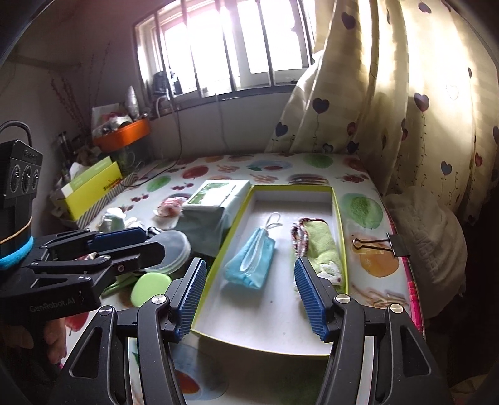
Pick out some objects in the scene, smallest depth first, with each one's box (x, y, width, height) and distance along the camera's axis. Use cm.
1. green round lid: [130, 273, 42, 34], 17.7 cm
2. shallow white box: [191, 185, 157, 171], 18.7 cm
3. round plastic container: [144, 230, 47, 44], 22.4 cm
4. black binder clip: [352, 233, 58, 24], 22.4 cm
5. orange plastic basket: [93, 119, 57, 34], 60.0 cm

